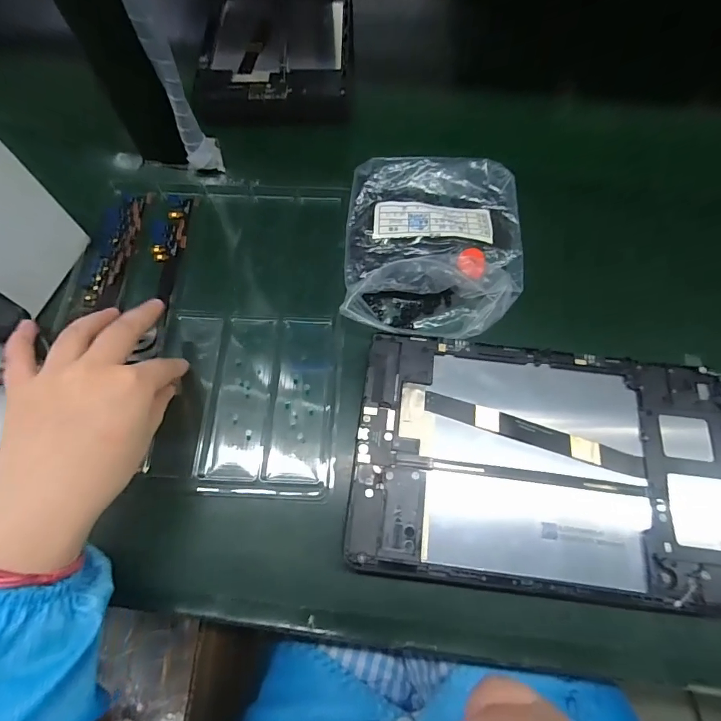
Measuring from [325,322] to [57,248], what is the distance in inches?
8.51

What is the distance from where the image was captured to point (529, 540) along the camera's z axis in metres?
0.249

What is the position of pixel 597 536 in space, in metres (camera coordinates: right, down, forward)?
(0.139, 0.103, 0.248)

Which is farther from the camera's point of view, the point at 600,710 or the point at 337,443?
the point at 600,710

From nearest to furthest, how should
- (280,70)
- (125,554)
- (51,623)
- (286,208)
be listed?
(51,623) < (125,554) < (286,208) < (280,70)

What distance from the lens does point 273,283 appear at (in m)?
0.347

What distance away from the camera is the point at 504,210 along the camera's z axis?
0.362 m

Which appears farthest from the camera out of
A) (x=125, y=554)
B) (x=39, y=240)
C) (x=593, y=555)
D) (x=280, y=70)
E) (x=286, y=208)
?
(x=280, y=70)

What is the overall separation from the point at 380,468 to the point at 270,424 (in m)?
0.088

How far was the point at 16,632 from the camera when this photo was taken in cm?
18.6

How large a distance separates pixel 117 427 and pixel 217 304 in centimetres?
13.6

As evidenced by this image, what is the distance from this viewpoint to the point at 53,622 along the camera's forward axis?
195 mm

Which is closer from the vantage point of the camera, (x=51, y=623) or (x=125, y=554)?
(x=51, y=623)

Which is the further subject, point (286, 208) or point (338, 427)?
point (286, 208)

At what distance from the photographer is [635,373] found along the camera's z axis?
287 millimetres

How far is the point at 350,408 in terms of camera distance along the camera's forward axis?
1.001 feet

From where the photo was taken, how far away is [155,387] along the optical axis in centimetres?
25.1

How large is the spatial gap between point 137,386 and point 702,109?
638mm

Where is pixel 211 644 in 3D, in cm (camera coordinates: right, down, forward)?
(-15.1, 28.8, 42.8)

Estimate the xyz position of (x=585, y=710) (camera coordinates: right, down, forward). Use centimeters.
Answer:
(16.9, 26.2, 31.7)

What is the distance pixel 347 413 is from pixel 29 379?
0.619 ft

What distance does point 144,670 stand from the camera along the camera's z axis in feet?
2.256

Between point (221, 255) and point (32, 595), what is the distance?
25.7cm
